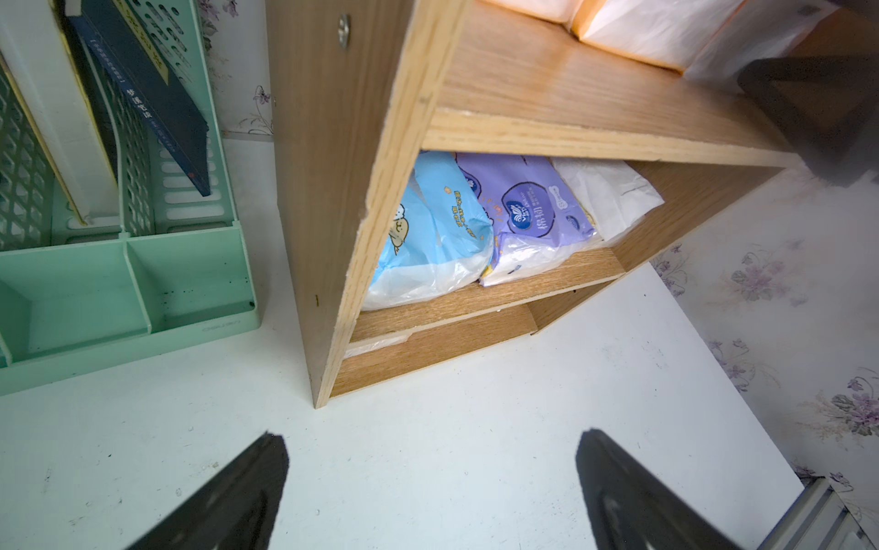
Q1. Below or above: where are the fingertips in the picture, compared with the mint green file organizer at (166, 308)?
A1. below

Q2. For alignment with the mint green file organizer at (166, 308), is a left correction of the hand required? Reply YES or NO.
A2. YES

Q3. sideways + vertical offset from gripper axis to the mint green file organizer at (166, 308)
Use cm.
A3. 27.4 centimetres to the left; 8.5 centimetres down

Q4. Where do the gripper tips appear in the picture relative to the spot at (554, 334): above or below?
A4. below

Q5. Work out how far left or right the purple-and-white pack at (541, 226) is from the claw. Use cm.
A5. 8.2 centimetres to the right

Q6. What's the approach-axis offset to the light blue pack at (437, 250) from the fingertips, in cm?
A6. about 11.1 centimetres

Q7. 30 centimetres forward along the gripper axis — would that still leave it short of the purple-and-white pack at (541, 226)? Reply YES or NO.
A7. NO

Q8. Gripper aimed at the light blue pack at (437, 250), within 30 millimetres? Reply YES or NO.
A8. YES

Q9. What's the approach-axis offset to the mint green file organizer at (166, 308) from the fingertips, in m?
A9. about 0.202 metres

